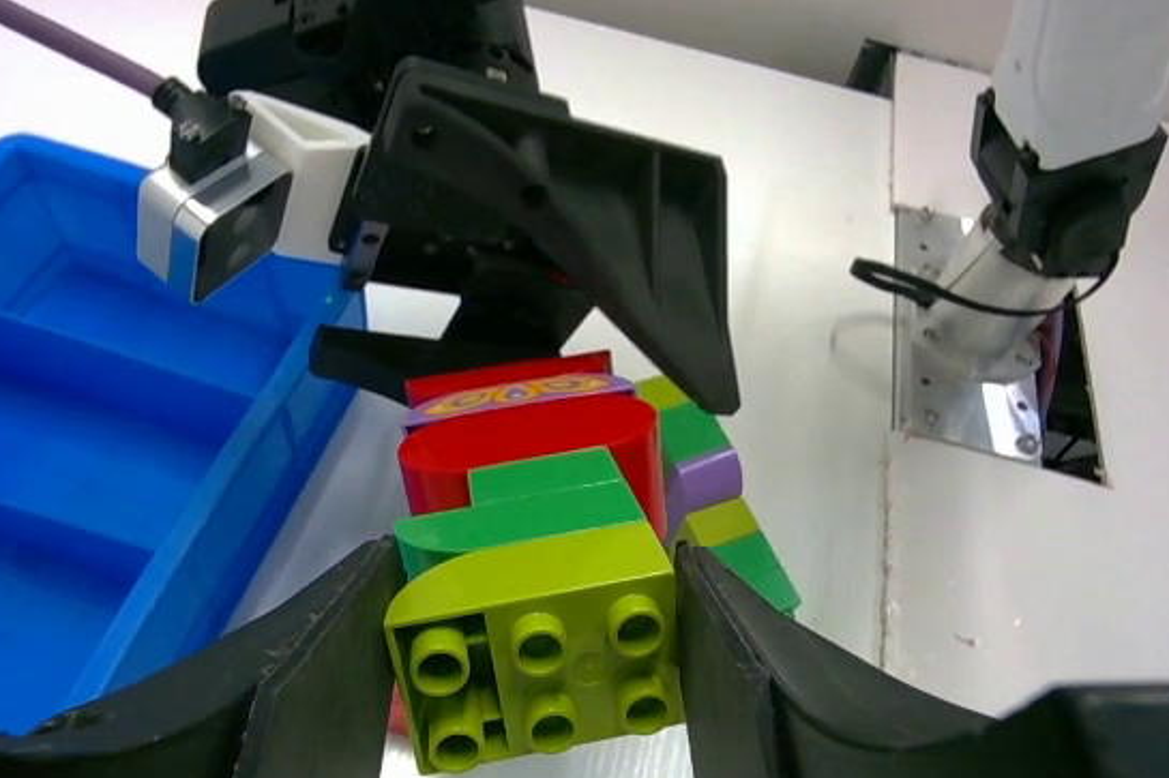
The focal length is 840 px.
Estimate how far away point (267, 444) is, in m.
0.361
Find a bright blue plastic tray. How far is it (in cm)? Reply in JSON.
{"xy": [101, 444], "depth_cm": 41.7}
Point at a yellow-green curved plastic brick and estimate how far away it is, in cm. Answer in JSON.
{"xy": [563, 620], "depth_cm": 13.1}
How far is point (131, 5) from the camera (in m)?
0.616
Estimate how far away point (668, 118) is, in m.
0.626
